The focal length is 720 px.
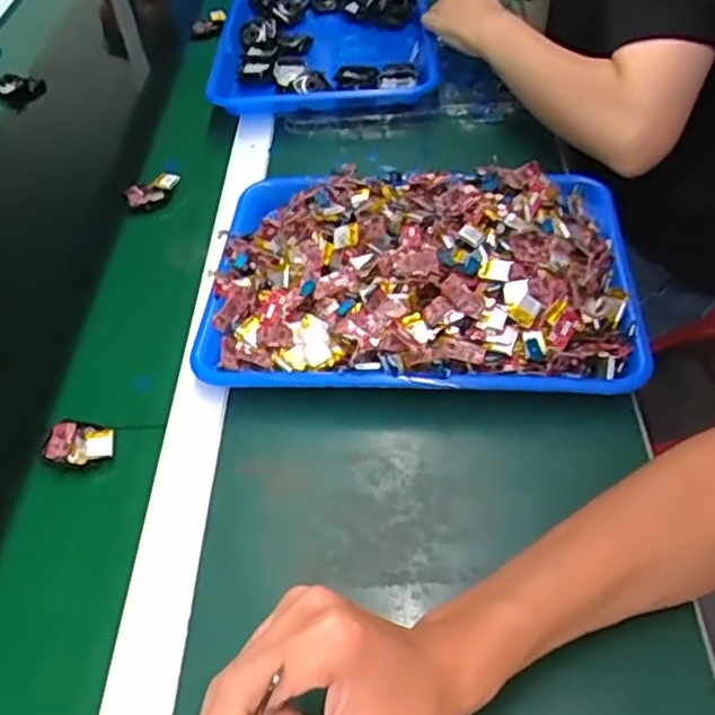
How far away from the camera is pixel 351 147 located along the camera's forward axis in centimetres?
76.8

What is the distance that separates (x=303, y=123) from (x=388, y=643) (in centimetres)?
59.0

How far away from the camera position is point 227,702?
0.957 feet

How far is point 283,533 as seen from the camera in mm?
465

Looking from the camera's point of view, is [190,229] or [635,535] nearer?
[635,535]

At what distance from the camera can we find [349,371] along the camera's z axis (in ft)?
1.67

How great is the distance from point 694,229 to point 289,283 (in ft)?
1.59

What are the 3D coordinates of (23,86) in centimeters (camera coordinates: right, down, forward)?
(-41.9, -34.0, 90.0)

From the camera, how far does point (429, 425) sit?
504mm

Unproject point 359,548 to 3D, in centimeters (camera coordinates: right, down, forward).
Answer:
(0.1, 12.2, 45.7)

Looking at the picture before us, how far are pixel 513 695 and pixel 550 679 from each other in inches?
0.88

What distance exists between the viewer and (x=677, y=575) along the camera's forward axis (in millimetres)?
386

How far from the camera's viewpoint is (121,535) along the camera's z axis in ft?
1.59

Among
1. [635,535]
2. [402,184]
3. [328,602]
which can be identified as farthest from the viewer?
[402,184]

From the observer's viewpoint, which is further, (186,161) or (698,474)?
(186,161)

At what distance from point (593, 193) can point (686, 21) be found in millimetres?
145

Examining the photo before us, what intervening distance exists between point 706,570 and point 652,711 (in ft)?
0.26

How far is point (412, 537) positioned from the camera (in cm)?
45.4

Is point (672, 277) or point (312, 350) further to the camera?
point (672, 277)

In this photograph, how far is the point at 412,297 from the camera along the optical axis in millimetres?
513

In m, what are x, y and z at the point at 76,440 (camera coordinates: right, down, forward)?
(-0.203, 0.060, 0.517)

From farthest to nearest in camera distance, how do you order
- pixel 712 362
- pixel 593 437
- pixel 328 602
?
pixel 712 362, pixel 593 437, pixel 328 602

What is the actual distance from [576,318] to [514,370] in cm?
5.6
